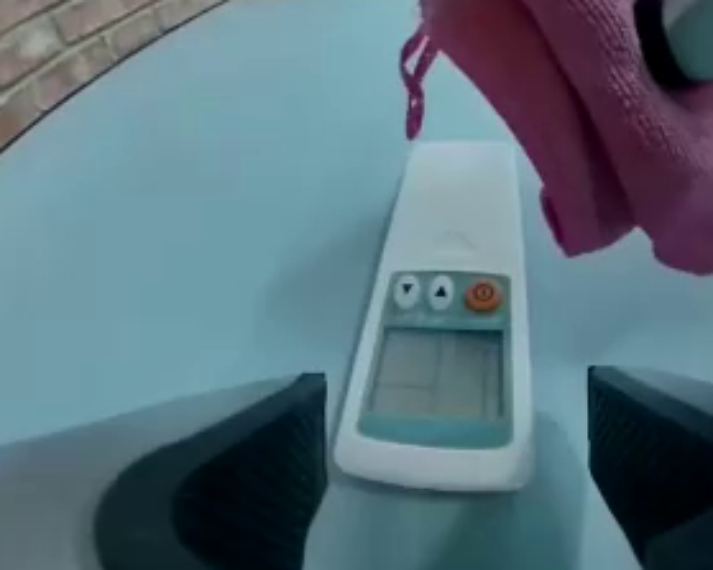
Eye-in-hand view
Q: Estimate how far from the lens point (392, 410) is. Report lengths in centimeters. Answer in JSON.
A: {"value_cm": 11.3}
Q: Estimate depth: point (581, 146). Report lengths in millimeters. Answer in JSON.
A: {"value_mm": 80}
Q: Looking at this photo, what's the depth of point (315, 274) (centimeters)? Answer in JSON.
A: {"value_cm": 17.7}
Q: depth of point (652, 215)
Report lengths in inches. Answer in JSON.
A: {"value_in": 3.2}
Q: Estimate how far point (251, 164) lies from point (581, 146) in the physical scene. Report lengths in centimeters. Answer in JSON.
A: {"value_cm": 20.9}
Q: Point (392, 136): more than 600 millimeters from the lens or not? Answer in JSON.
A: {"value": false}
